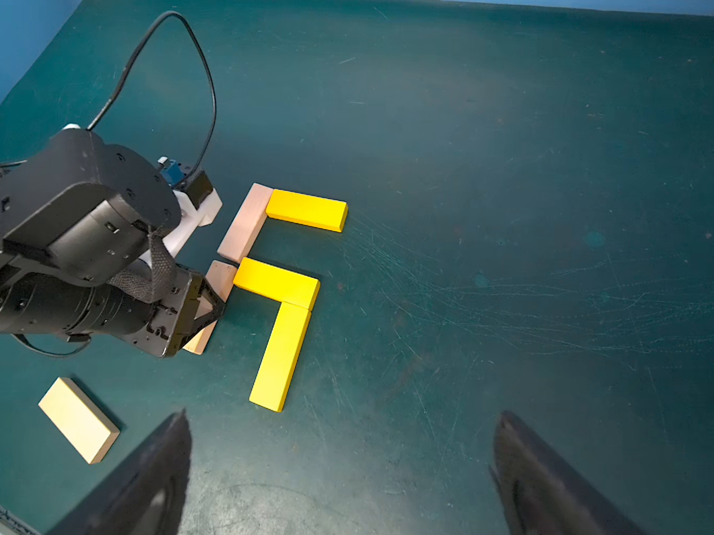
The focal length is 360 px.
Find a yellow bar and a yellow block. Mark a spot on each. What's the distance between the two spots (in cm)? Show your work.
Yellow bar: pixel (287, 286), depth ~ 37.7 cm
Yellow block: pixel (276, 370), depth ~ 34.6 cm
Difference across the image ~ 7.3 cm
Depth difference = 37.7 - 34.6 = 3.1 cm
Distance = sqrt(difference across the image**2 + depth difference**2) = sqrt(7.3**2 + 3.1**2) = 7.9 cm
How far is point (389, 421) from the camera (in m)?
0.32
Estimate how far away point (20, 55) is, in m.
0.63
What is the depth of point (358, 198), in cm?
42.0
